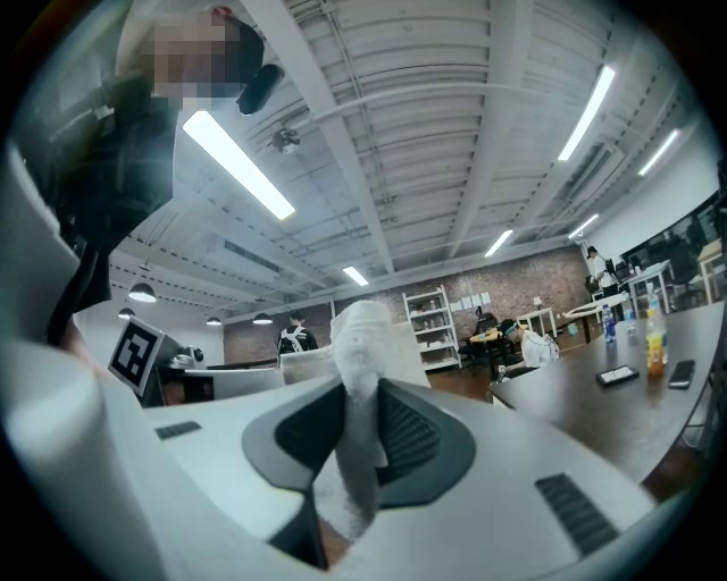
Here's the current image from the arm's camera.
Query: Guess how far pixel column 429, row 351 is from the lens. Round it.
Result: ~4.1 m
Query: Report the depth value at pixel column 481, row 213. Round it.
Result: ~2.9 m
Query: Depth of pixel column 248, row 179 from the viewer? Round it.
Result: ~1.1 m
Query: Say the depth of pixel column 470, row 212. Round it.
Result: ~2.4 m
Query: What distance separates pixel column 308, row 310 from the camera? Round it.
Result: ~5.1 m
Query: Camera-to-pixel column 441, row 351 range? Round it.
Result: ~4.1 m
